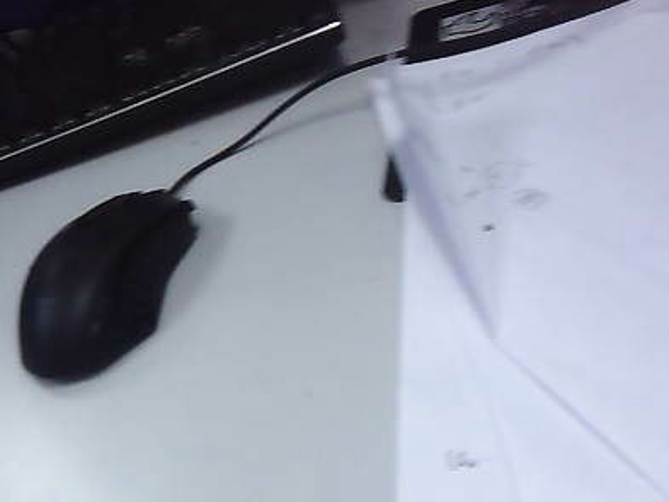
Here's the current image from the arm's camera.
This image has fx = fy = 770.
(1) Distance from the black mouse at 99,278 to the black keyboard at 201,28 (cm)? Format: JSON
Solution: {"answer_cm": 23.0}
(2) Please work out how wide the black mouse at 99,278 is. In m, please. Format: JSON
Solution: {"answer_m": 0.062}
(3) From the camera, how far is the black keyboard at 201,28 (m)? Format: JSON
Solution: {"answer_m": 0.489}
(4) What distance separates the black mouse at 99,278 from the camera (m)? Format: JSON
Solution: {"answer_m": 0.334}
